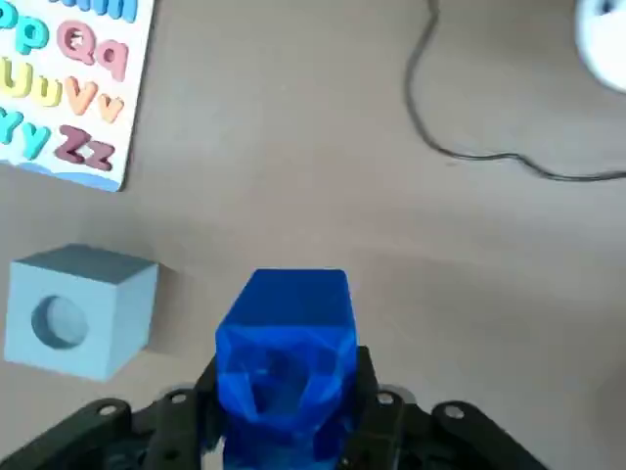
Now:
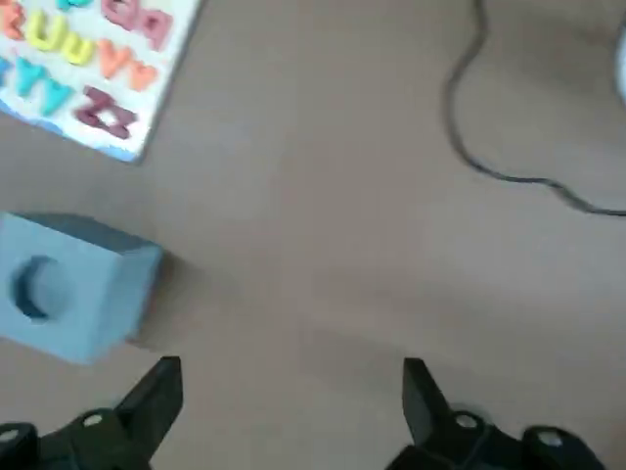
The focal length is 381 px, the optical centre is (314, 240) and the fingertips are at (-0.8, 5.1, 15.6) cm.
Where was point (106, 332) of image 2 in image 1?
[120, 349]
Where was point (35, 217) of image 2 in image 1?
[39, 261]
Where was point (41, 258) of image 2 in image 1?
[52, 297]
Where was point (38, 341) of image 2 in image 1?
[65, 366]
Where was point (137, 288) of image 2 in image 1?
[144, 303]
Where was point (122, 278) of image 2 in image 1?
[126, 302]
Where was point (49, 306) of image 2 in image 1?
[68, 334]
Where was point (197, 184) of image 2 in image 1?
[179, 201]
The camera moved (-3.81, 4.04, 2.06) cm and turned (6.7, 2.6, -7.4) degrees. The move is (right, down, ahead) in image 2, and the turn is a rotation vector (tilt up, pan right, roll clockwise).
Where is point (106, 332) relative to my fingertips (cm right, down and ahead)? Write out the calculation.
In image 1: (120, 349)
Lens distortion: small
Without the rotation = (120, 349) rotated by (-6.7, -2.6, 7.4) degrees = (73, 373)
Shift in y = 373 − 332 = 41 px
Pixels from centre = 373 − 240 = 133 px
Depth = (focal length × move down − pixels from centre × move ahead) / shift = (381 × 4.04 − 133 × 2.06) / 41 = (1539.24 − 273.98) / 41 = 1265.26 / 41 = 30.9 cm
Right of the camera ≈ -17.1 cm
Down from the camera ≈ 7.6 cm
Offset = (right, down, depth) − fingertips = (-17.1, 7.6, 30.9) − (-0.8, 5.1, 15.6) = (-16.3, 2.5, 15.3) cm
Between the fingers? no
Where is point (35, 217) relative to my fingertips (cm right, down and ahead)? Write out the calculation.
In image 1: (39, 261)
Lens distortion: small
Without the rotation = (39, 261) rotated by (-6.7, -2.6, 7.4) degrees = (6, 269)
Shift in y = 269 − 217 = 52 px
Pixels from centre = 269 − 240 = 29 px
Depth = (focal length × move down − pixels from centre × move ahead) / shift = (381 × 4.04 − 29 × 2.06) / 52 = (1539.24 − 59.74) / 52 = 1479.5 / 52 = 28.5 cm
Right of the camera ≈ -21.1 cm
Down from the camera ≈ -1.7 cm
Offset = (right, down, depth) − fingertips = (-21.1, -1.7, 28.5) − (-0.8, 5.1, 15.6) = (-20.3, -6.8, 12.9) cm
Between the fingers? no
